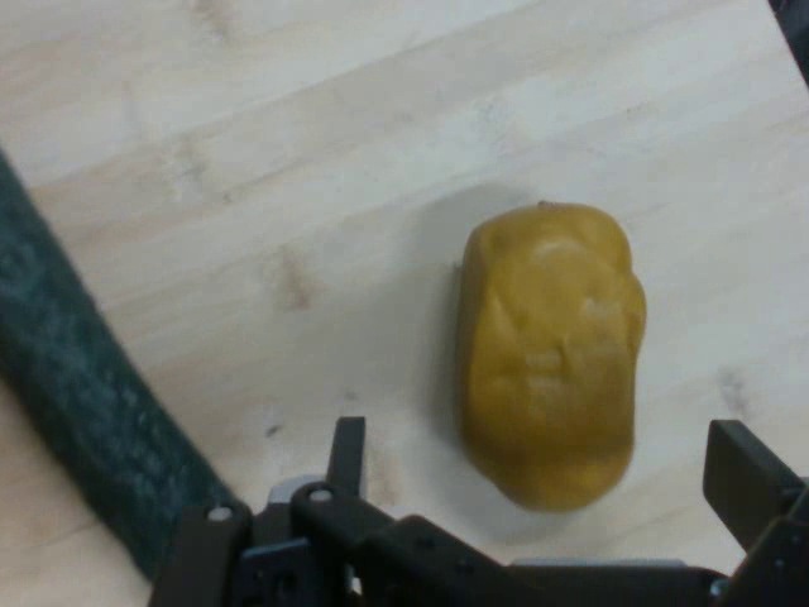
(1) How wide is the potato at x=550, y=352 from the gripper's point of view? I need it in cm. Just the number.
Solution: 5.2
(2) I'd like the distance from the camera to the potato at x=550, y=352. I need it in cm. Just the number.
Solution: 21.9
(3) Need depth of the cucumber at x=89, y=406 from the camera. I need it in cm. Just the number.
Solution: 22.7
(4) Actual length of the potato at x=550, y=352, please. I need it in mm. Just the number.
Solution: 93
